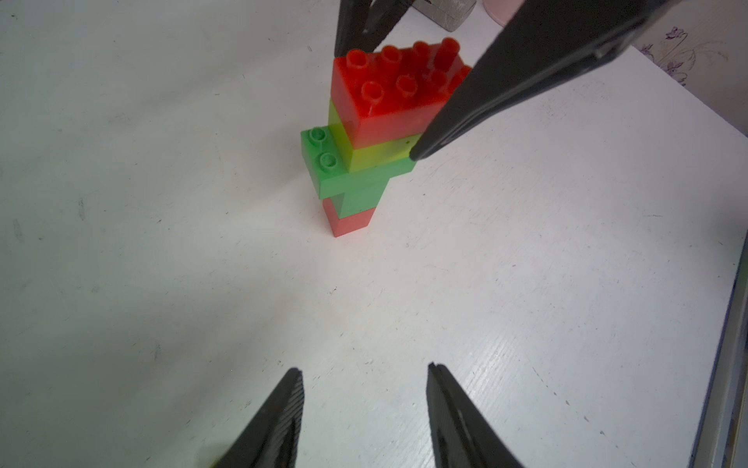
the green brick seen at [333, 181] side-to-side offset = left 1.9 cm
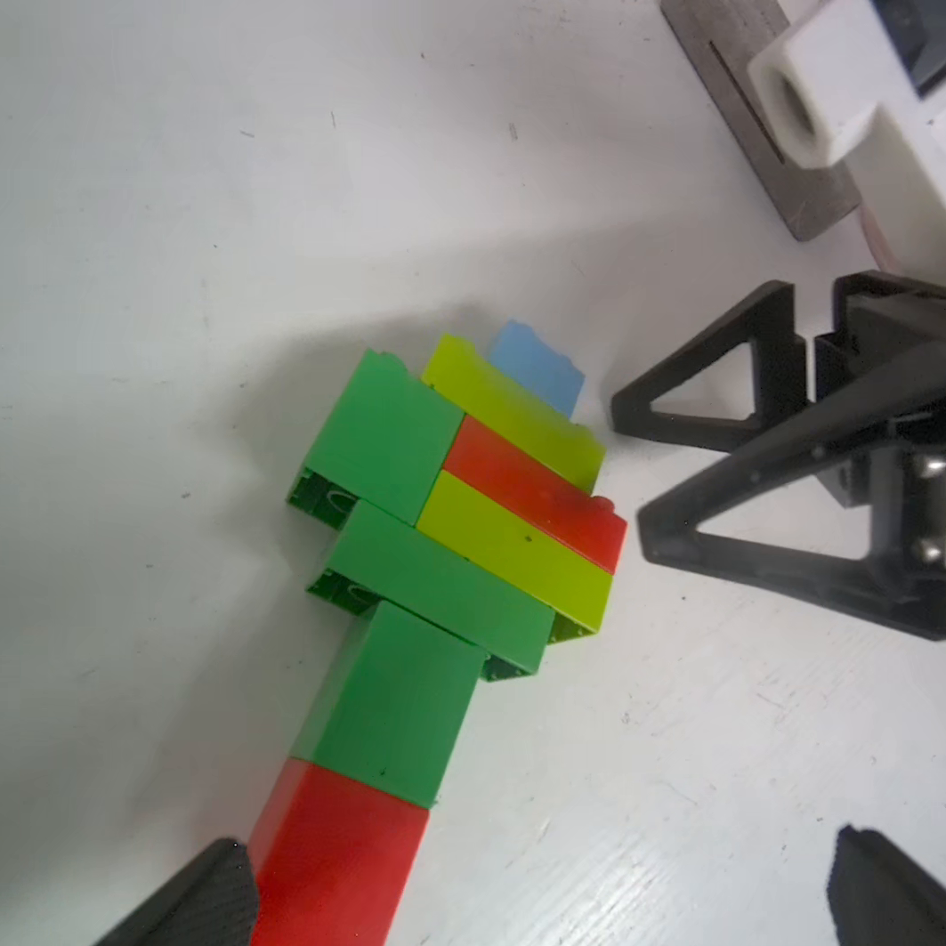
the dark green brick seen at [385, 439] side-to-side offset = left 4.5 cm
